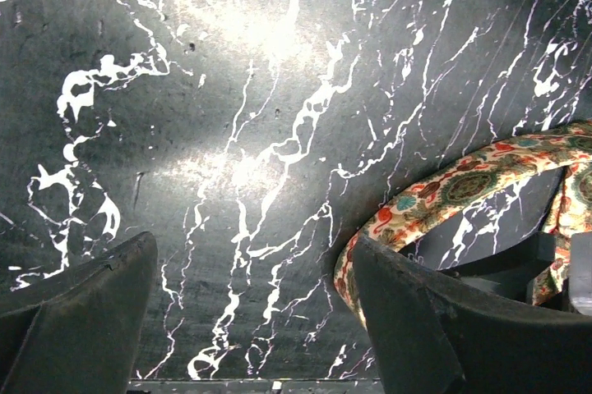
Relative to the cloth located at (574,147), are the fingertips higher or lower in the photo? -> Lower.
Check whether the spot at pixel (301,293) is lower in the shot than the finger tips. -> Yes.
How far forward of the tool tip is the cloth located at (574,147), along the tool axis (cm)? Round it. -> 12 cm.
